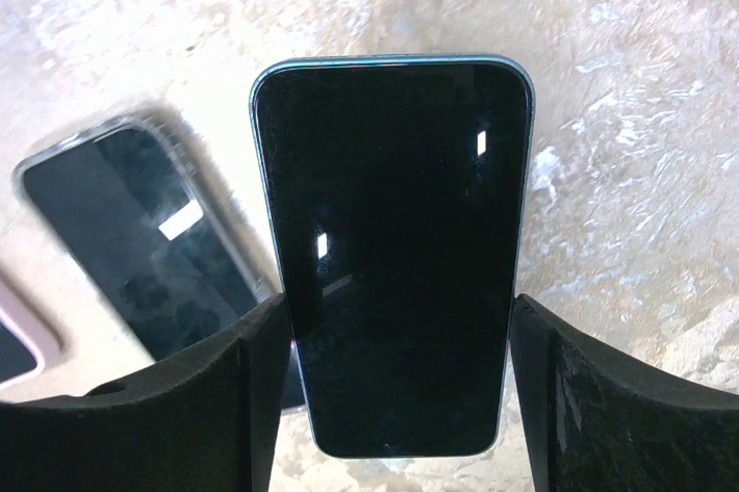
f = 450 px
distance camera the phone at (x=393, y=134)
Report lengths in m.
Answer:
about 0.114 m
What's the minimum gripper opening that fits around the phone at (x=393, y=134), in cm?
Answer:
about 6.9 cm
